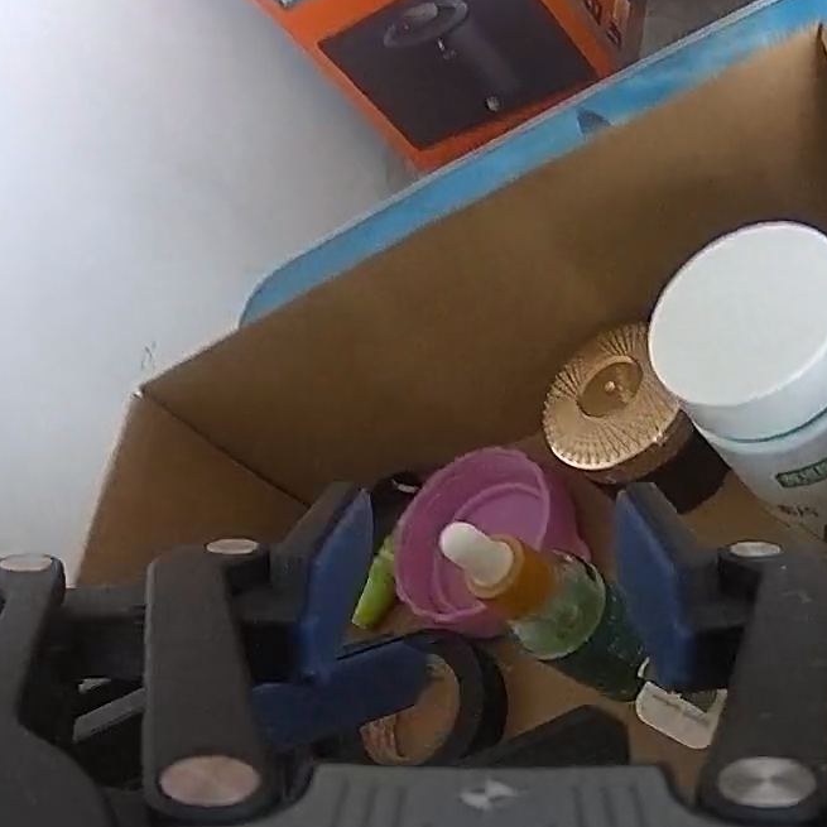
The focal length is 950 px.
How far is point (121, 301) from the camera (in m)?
1.123
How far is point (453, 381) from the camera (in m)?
0.361
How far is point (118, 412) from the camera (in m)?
1.065
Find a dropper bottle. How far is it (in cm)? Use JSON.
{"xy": [562, 609], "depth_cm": 24.6}
